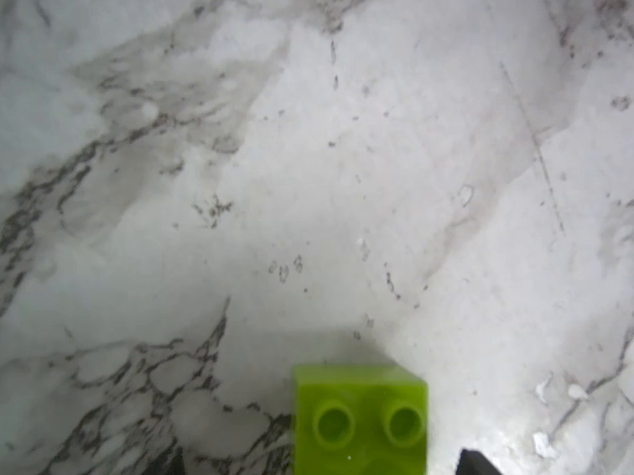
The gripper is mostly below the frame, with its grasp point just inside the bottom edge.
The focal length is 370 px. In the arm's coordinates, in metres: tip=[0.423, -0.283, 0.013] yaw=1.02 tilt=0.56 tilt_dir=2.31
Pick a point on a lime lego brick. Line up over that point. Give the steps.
Lime lego brick: at (360, 405)
Where the gripper would land: (315, 468)
Error right in the picture ≈ 0.008 m
Error up in the picture ≈ 0.017 m
Picture right, in the arm's axes = (cos(yaw), sin(yaw)) = (cos(1.02), sin(1.02)) = (0.523, 0.852)
Picture up, in the arm's axes = (-sin(yaw), cos(yaw)) = (-0.852, 0.523)
Move = error right × picture right + error up × picture up = 0.008 × (0.523, 0.852) + 0.017 × (-0.852, 0.523) = (-0.010, 0.016) m
New position = tip + move = (0.423, -0.283) + (-0.010, 0.016) = (0.413, -0.267) m
Length of the move = √((-0.010)² + 0.016²) = 0.019 m
Lined up already (within 0.02 m)? 0.019 < 0.02, so yes
